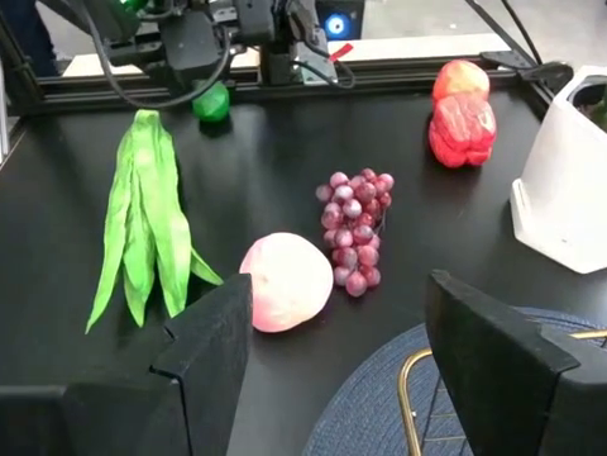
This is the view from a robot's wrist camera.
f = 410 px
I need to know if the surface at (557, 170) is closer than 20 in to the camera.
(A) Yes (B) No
(A) Yes
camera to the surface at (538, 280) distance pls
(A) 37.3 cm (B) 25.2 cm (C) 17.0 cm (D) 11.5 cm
(A) 37.3 cm
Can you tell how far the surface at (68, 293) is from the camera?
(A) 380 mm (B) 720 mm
(A) 380 mm
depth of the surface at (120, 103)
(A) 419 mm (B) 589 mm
(B) 589 mm
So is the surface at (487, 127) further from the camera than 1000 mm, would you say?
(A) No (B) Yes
(A) No
